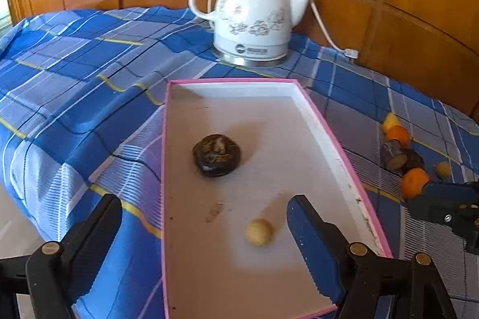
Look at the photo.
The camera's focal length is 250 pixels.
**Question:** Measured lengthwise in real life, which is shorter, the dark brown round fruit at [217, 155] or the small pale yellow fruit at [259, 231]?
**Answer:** The small pale yellow fruit

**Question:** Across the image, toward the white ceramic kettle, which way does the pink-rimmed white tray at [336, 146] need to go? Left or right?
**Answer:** Left

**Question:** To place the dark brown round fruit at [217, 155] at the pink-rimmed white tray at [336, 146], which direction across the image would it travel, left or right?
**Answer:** Right

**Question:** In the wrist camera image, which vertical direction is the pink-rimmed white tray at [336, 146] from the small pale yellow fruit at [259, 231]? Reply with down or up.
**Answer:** Up

